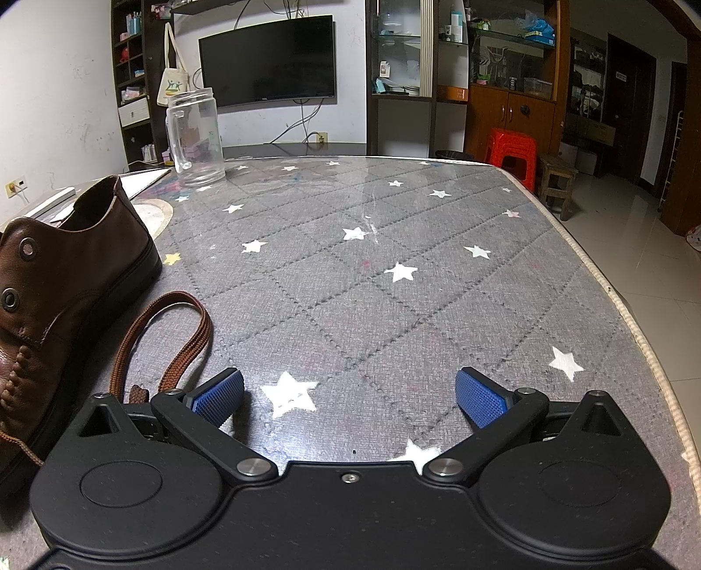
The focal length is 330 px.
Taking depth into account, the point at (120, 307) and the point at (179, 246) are 98 mm apart.
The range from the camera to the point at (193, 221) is 316 mm.
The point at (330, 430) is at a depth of 136 mm.
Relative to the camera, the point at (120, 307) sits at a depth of 191 mm.
